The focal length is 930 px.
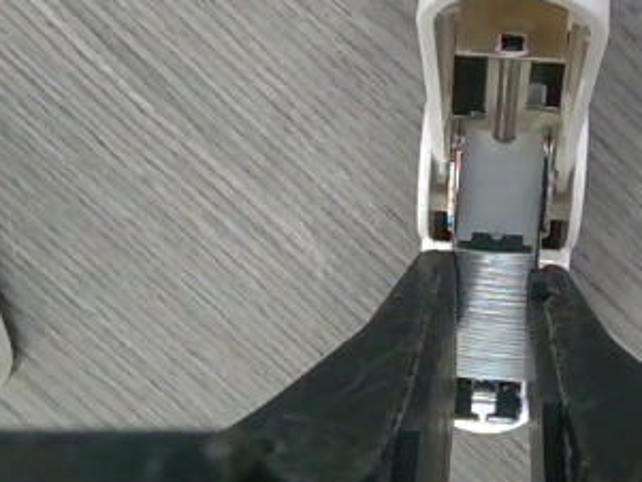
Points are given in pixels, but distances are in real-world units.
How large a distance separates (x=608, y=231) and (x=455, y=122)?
48 mm

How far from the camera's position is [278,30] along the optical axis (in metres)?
0.172

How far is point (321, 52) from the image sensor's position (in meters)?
0.171

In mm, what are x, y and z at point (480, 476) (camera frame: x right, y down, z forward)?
(33, 48, 189)

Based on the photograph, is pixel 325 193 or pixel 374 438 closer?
pixel 374 438

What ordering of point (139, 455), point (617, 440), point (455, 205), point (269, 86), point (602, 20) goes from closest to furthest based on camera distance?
point (139, 455) < point (617, 440) < point (602, 20) < point (455, 205) < point (269, 86)

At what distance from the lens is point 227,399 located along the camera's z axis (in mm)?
196

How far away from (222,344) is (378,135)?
5.3cm

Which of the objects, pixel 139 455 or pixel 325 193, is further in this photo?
pixel 325 193

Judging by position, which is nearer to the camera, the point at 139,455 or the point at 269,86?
the point at 139,455

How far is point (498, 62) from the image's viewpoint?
120 mm

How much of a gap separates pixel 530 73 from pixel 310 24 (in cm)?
5.7

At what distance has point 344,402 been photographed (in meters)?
0.089

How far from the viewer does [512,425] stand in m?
0.160

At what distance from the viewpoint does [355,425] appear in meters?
0.082

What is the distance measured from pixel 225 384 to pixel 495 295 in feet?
0.218

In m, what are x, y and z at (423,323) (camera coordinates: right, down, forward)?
(0.013, 0.010, 0.111)

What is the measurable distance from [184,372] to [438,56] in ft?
0.338

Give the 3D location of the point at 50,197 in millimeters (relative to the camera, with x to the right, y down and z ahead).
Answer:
(-50, -9, 190)

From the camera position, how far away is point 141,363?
7.75 inches

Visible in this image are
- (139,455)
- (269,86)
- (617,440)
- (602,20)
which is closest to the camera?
(139,455)

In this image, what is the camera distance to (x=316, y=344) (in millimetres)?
188

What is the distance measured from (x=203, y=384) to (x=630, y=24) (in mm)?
110
